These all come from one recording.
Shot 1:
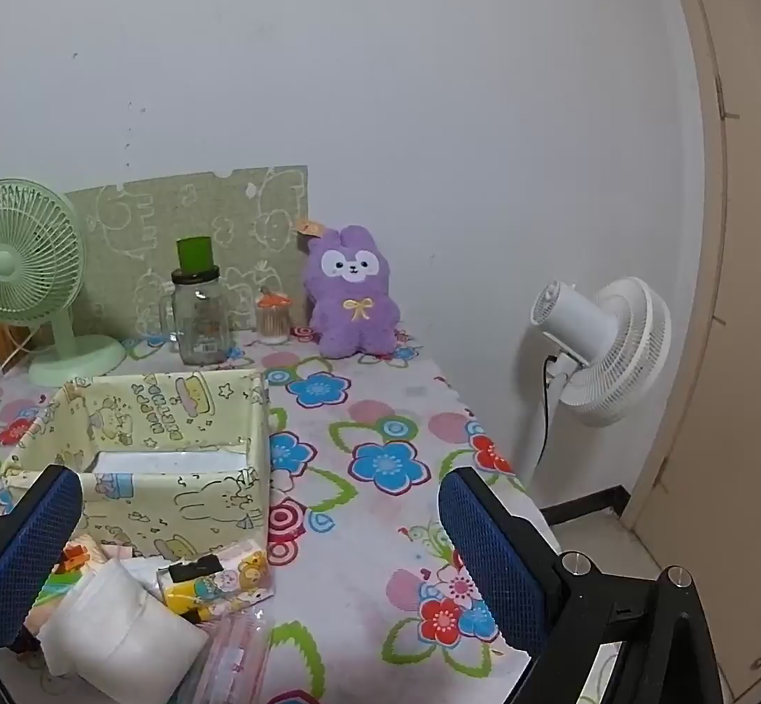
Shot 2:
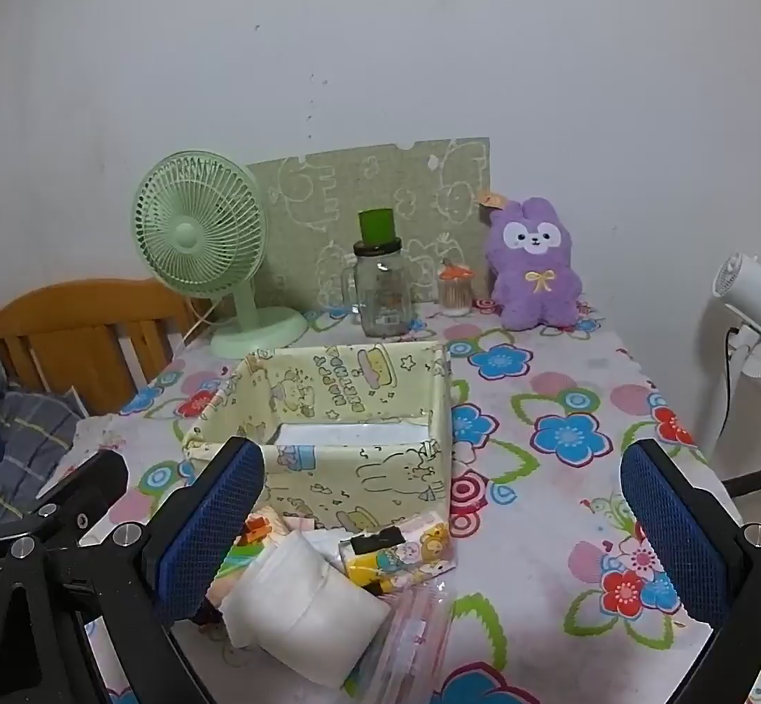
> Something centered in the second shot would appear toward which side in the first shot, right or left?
left
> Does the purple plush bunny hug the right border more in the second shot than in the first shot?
yes
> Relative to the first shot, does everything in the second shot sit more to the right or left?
right
